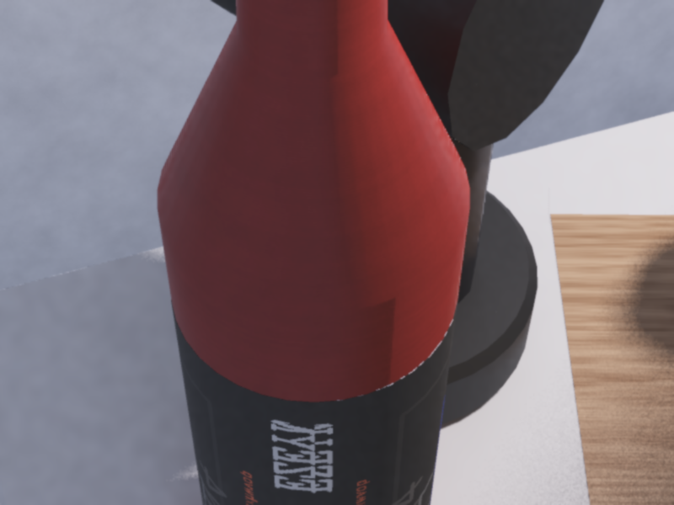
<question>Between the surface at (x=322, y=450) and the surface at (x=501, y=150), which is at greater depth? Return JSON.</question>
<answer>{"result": "surface at (x=501, y=150)"}</answer>
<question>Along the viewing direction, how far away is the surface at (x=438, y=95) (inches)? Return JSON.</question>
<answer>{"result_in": 13.2}</answer>
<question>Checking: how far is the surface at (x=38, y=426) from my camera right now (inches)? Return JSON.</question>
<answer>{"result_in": 18.8}</answer>
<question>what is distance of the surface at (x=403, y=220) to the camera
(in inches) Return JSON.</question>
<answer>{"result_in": 11.0}</answer>
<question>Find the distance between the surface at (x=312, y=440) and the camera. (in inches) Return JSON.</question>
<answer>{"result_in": 12.7}</answer>
